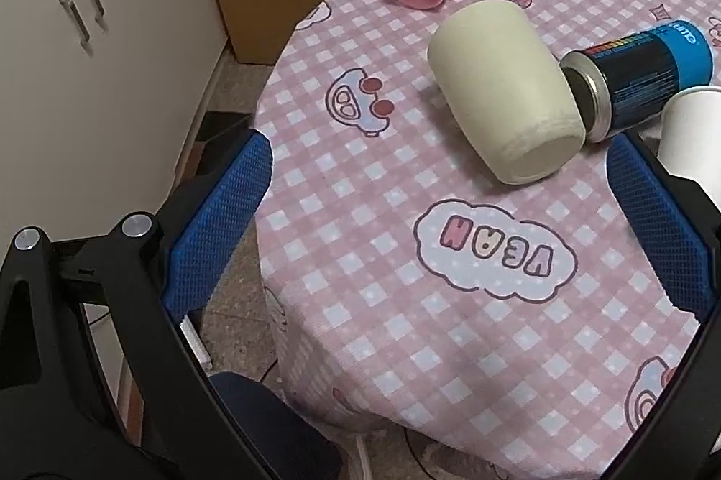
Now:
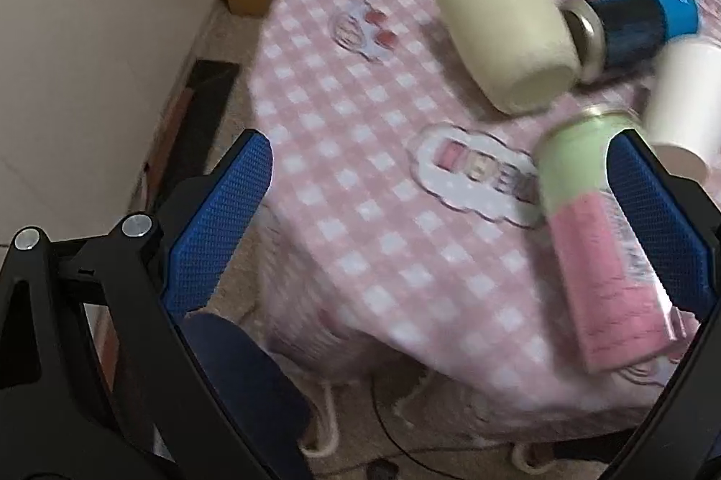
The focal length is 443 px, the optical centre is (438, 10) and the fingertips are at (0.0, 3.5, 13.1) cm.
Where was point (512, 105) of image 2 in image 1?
[515, 177]
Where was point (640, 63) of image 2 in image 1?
[651, 115]
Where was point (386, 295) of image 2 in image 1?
[395, 379]
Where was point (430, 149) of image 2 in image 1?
[434, 228]
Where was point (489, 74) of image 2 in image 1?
[489, 146]
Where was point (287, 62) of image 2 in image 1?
[283, 141]
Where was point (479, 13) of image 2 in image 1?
[476, 82]
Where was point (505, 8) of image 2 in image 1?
[502, 75]
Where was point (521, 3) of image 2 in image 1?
[519, 67]
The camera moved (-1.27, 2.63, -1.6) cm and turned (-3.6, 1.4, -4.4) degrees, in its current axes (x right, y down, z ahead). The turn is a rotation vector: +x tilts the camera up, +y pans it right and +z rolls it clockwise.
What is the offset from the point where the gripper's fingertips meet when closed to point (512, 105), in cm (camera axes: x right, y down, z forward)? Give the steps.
Match in image 1: (515, 177)
Lens distortion: too large to triangulate
Depth ~ 26.3 cm
Right of the camera ~ 4.5 cm
Down from the camera ~ 5.8 cm
From the fingertips = (right, down, depth) - fingertips = (4.5, 5.8, 26.3) - (0.0, 3.5, 13.1) = (4.5, 2.3, 13.2) cm
Would closing now pinch that exact spot? no
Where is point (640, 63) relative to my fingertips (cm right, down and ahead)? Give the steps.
Match in image 1: (651, 115)
Lens distortion: too large to triangulate
Depth ~ 29.1 cm
Right of the camera ~ 14.4 cm
Down from the camera ~ 3.8 cm
From the fingertips = (right, down, depth) - fingertips = (14.4, 3.8, 29.1) - (0.0, 3.5, 13.1) = (14.4, 0.3, 16.0) cm
Would closing now pinch that exact spot? no
